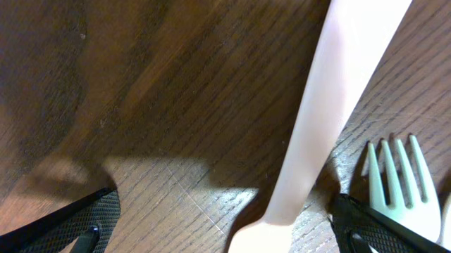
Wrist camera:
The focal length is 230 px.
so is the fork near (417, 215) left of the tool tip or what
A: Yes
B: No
B
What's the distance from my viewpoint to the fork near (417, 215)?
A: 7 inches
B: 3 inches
B
